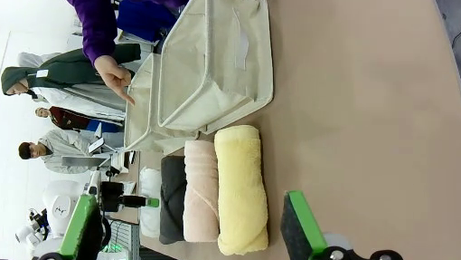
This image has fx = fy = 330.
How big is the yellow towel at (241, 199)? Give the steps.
Physical span ~ 21.0 cm
Edge pixels: (239, 126), (243, 253)
Apparent span = sqrt((243 - 239)**2 + (253 - 126)**2) = 127 px
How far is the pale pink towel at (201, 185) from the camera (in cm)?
68.0
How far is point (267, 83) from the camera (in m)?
0.55
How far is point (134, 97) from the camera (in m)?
1.05
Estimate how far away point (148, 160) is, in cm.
121.0
